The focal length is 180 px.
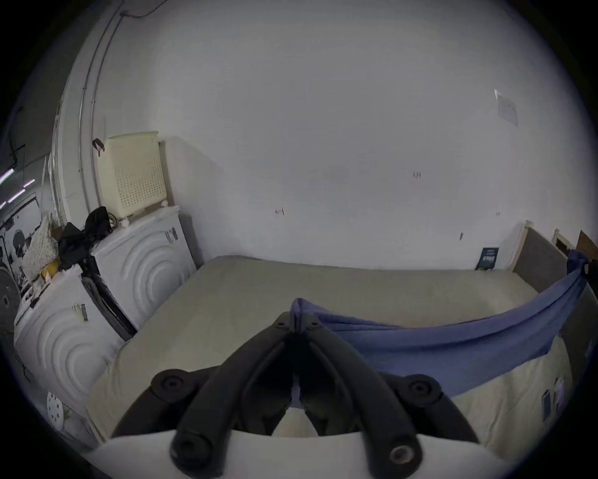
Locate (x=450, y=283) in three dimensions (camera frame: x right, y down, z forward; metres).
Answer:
(0.726, 0.208, 0.630)

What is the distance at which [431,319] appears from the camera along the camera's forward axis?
0.484 meters

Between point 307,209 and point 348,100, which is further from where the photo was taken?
point 307,209

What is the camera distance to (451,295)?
22.23 inches

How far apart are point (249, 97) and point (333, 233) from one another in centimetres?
77.7

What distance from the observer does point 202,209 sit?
95.7cm

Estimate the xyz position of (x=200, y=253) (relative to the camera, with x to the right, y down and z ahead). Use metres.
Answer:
(-0.699, 0.092, 1.122)

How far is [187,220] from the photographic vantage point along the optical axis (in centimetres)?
102.5

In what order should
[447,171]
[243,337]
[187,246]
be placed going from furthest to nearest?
[187,246], [447,171], [243,337]

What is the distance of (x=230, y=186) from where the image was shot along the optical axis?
85.2cm

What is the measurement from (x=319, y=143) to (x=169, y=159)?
941mm

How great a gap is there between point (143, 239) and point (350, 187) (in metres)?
1.004

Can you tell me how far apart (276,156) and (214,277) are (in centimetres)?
64.6

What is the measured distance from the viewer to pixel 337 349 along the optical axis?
0.071 metres

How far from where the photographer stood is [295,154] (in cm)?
71.6

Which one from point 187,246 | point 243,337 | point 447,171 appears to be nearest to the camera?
point 243,337

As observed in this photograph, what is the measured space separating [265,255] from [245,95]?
0.853 m

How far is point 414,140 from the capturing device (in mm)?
568

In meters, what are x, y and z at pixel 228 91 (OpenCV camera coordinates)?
(-0.351, -0.732, 0.620)

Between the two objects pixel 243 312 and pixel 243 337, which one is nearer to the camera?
pixel 243 337

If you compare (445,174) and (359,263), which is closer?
(445,174)

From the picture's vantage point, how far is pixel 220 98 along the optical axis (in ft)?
2.100

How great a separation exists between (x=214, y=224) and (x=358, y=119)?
0.936 metres
